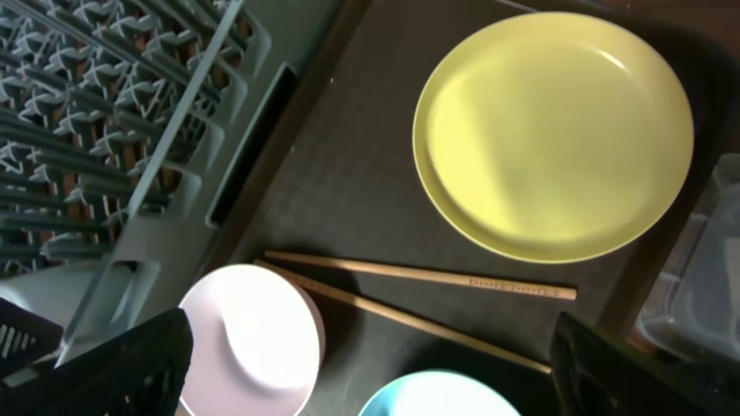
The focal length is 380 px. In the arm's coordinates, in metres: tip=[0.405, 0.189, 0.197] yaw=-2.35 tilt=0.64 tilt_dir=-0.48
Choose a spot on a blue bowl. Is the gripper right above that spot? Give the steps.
Blue bowl: pixel (435, 392)
Where the gripper would land: (424, 297)
Error right in the image ≈ 0.007 m
Error up in the image ≈ -0.064 m
Image right, in the arm's axes = (cos(yaw), sin(yaw)) = (cos(-2.35), sin(-2.35)) = (-0.703, -0.711)
Image up, in the arm's axes = (-sin(yaw), cos(yaw)) = (0.711, -0.703)
Move = error right × image right + error up × image up = 0.007 × (-0.703, -0.711) + (-0.064) × (0.711, -0.703) = (-0.050, 0.040) m
Goal = tip + move = (0.405, 0.189) + (-0.050, 0.040) = (0.355, 0.229) m
Distance to move = √((-0.050)² + 0.040²) = 0.064 m
Lined up (within 0.02 m)? 0.064 ≥ 0.02, so no
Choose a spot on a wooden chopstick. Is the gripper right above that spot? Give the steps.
Wooden chopstick: pixel (544, 290)
Where the gripper would land: (424, 297)
Error right in the image ≈ 0.086 m
Error up in the image ≈ 0.007 m
Image right, in the arm's axes = (cos(yaw), sin(yaw)) = (cos(-2.35), sin(-2.35)) = (-0.703, -0.711)
Image up, in the arm's axes = (-sin(yaw), cos(yaw)) = (0.711, -0.703)
Move = error right × image right + error up × image up = 0.086 × (-0.703, -0.711) + 0.007 × (0.711, -0.703) = (-0.055, -0.066) m
Goal = tip + move = (0.405, 0.189) + (-0.055, -0.066) = (0.350, 0.123) m
Distance to move = √((-0.055)² + (-0.066)²) = 0.086 m
Lined up (within 0.02 m)? 0.086 ≥ 0.02, so no
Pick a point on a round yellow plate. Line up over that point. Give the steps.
Round yellow plate: pixel (553, 128)
Where the gripper would land: (424, 297)
Error right in the image ≈ 0.100 m
Error up in the image ≈ 0.127 m
Image right, in the arm's axes = (cos(yaw), sin(yaw)) = (cos(-2.35), sin(-2.35)) = (-0.703, -0.711)
Image up, in the arm's axes = (-sin(yaw), cos(yaw)) = (0.711, -0.703)
Move = error right × image right + error up × image up = 0.100 × (-0.703, -0.711) + 0.127 × (0.711, -0.703) = (0.020, -0.160) m
Goal = tip + move = (0.405, 0.189) + (0.020, -0.160) = (0.425, 0.029) m
Distance to move = √(0.020² + (-0.160)²) = 0.161 m
Lined up before the move (within 0.02 m)? 0.161 ≥ 0.02, so no
